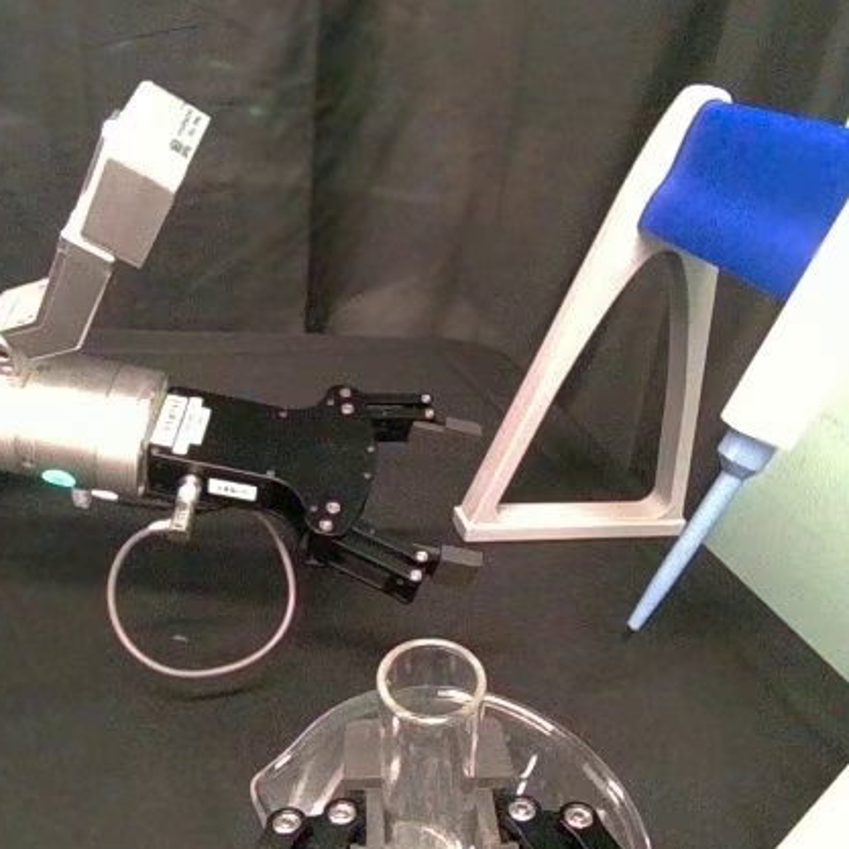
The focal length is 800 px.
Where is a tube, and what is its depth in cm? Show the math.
Position in the image: (434, 847)
Edge pixels: (382, 774), (474, 771)
Size in pixels = sqrt((474 - 382)^2 + (774 - 771)^2) = 92 px
Actual size: about 1.6 cm
Distance from the camera = focal length * actual size / size in pixels = 800 * 1.6 / 92 = 13.9 cm
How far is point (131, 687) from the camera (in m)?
0.377
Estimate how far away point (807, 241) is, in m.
0.328
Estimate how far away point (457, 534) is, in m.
0.529
